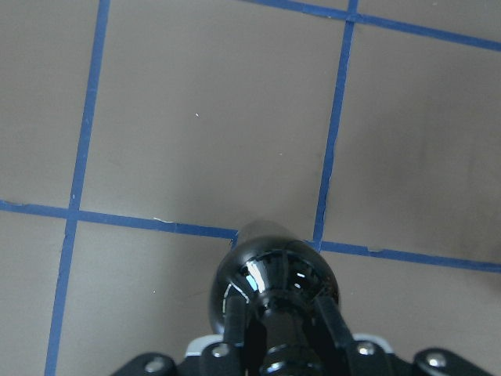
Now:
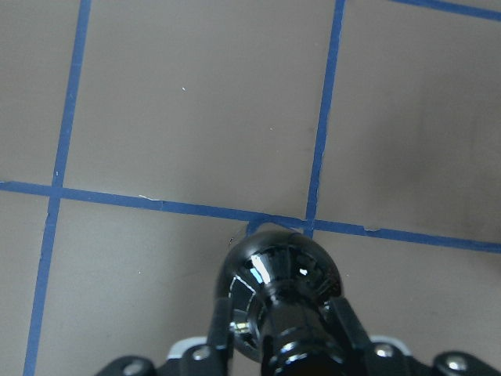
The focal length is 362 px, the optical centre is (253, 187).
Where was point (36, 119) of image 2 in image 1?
[53, 143]
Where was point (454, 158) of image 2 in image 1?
[453, 183]
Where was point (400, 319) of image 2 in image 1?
[399, 335]
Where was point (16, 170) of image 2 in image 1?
[33, 193]
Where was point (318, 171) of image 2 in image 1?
[325, 194]
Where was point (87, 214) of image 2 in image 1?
[103, 235]
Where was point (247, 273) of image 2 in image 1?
moved
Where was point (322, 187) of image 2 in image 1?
[328, 210]
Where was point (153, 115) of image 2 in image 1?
[167, 140]
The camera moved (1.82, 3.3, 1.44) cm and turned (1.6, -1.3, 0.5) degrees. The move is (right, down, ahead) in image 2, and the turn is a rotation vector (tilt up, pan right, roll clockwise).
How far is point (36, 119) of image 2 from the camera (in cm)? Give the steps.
Same point in image 1: (53, 143)
Lens distortion: small
Without the rotation = (53, 143) rotated by (-1.6, 1.3, -0.5) degrees = (64, 155)
Disparity in y = 155 - 119 = 36 px
Pixels from centre = 155 - 187 = -32 px
Depth = (focal length * move down - pixels from centre * move ahead) / disparity = (362 * 3.3 - (-32) * 1.44) / 36 = (1194.6 - (-46.08)) / 36 = 1240.68 / 36 = 34.5 cm
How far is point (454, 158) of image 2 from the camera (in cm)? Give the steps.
Same point in image 1: (453, 183)
Lens distortion: small
Without the rotation = (453, 183) rotated by (-1.6, 1.3, -0.5) degrees = (464, 191)
Disparity in y = 191 - 158 = 33 px
Pixels from centre = 191 - 187 = 4 px
Depth = (focal length * move down - pixels from centre * move ahead) / disparity = (362 * 3.3 - 4 * 1.44) / 33 = (1194.6 - 5.76) / 33 = 1188.84 / 33 = 36.0 cm
